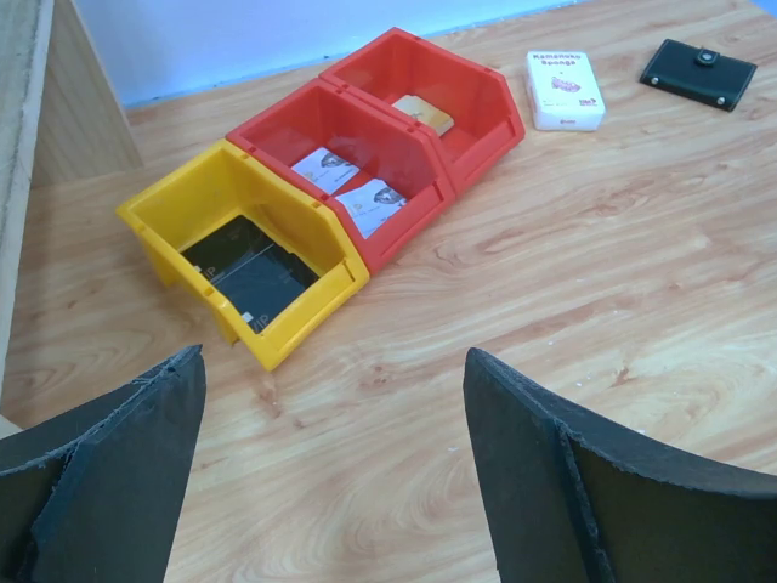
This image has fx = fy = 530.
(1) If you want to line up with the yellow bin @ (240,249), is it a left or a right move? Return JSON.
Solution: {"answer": "left"}
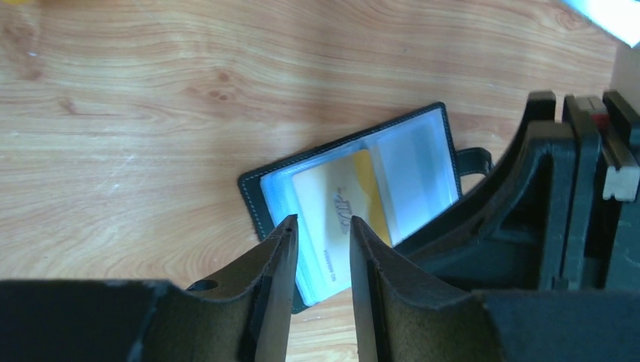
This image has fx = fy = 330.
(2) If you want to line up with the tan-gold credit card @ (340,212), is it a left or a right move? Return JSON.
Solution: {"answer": "right"}
